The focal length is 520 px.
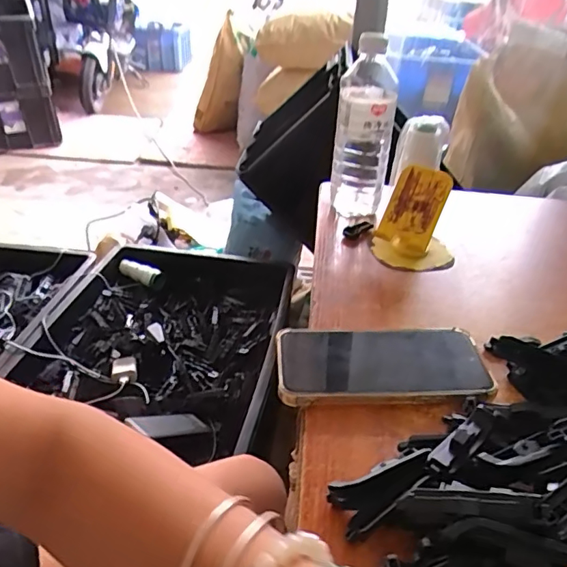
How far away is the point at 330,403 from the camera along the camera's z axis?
0.390 m

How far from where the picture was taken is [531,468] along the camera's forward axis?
12.03 inches

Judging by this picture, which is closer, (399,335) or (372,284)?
(399,335)

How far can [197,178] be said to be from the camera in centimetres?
240.6

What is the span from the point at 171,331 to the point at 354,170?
53.9cm

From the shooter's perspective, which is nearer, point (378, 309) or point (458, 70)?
point (378, 309)

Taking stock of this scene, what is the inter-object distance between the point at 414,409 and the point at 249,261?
2.597 feet

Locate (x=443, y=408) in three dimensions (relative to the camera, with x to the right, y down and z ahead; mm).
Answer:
(121, 95, 395)

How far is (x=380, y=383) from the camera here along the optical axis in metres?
0.403

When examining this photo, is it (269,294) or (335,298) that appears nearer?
(335,298)

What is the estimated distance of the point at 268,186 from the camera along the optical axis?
105.1 centimetres

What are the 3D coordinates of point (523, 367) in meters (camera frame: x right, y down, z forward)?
(0.185, 0.065, 0.400)

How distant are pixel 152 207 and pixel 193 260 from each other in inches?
16.01

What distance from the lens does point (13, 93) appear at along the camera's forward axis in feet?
8.273

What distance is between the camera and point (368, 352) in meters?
0.423

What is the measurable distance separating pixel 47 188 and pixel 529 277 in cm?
225.4

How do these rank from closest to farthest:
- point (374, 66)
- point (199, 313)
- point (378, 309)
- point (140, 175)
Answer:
point (378, 309)
point (374, 66)
point (199, 313)
point (140, 175)

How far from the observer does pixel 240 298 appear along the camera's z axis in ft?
3.665

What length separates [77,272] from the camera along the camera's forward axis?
1.075 m

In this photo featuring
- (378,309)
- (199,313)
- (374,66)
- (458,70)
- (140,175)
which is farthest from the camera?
(140,175)

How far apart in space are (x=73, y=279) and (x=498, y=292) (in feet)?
2.758

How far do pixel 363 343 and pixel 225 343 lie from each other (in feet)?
1.859

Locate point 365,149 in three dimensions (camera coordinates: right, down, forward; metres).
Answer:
(0.099, -0.162, 0.631)
